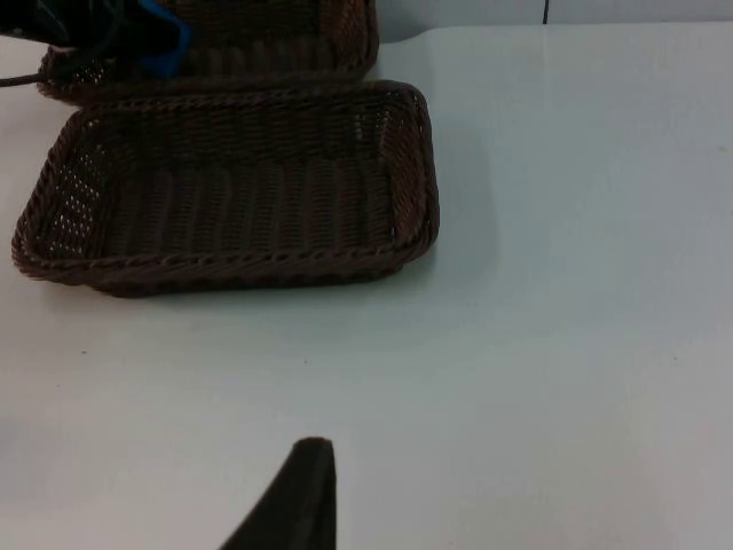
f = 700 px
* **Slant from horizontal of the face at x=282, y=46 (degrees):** 1
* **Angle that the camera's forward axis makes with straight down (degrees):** 42
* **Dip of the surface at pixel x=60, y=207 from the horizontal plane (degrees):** 71
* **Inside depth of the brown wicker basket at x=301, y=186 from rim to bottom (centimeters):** 5
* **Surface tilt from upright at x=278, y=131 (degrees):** 15
